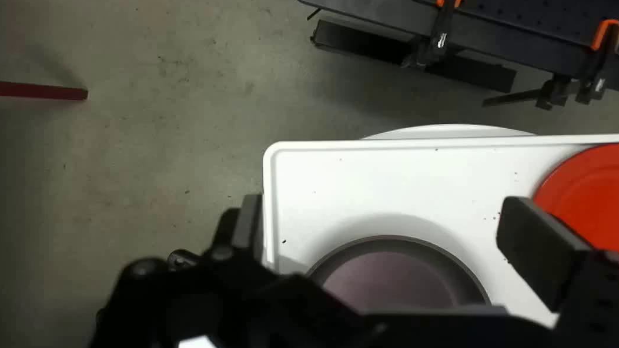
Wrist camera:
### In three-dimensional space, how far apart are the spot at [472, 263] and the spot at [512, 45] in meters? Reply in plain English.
Around 0.34 m, point to point.

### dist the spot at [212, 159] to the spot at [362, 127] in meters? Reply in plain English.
Approximately 0.56 m.

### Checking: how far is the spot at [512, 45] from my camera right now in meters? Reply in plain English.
0.58 m from the camera.

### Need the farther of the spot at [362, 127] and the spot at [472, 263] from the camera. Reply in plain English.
That would be the spot at [362, 127].

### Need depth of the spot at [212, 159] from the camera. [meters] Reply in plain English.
The depth is 1.58 m.

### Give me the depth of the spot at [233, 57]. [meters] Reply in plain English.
The depth is 1.53 m.

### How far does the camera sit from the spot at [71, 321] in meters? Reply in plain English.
Somewhere near 1.70 m.

